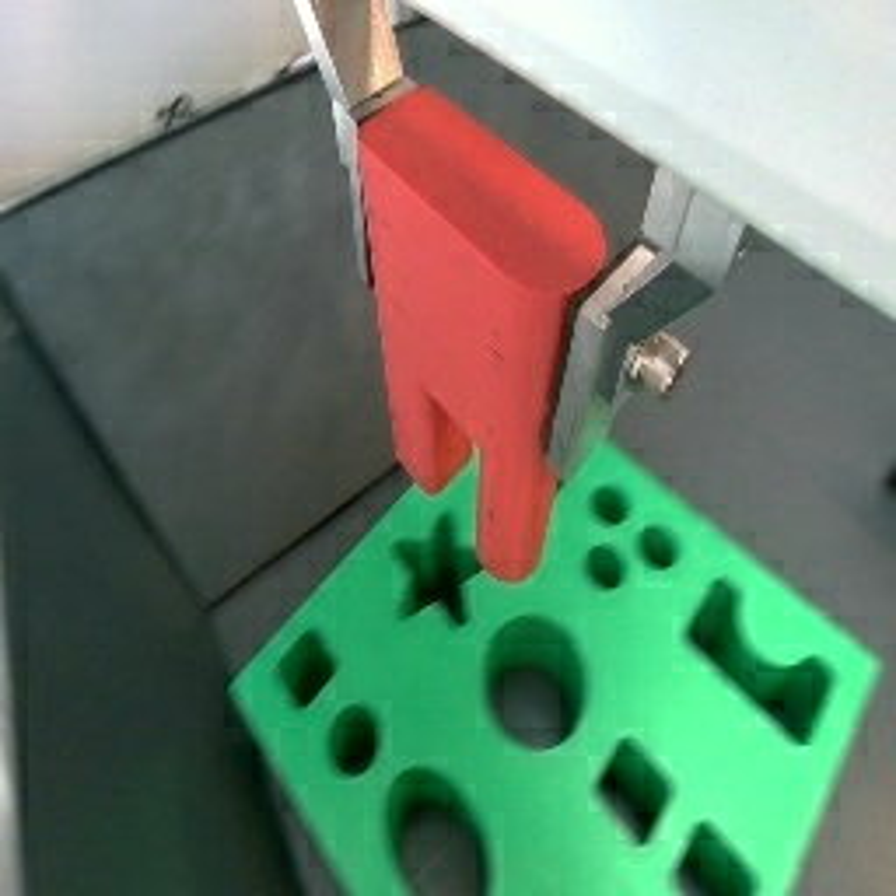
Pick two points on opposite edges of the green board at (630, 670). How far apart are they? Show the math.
Physical size: about 31.2 cm
Edge pixels: (246, 670), (876, 670)
Size in the image = 876 - 246 = 630 px
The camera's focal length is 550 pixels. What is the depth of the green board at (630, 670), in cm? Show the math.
Depth = focal length * physical size / size in the image = 550 * 31.2 / 630 = 27.2 cm
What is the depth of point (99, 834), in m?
0.186
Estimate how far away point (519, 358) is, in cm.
12.3
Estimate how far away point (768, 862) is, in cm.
22.6
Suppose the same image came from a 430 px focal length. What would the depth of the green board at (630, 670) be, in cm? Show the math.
Depth = focal length * physical size / size in the image = 430 * 31.2 / 630 = 21.3 cm
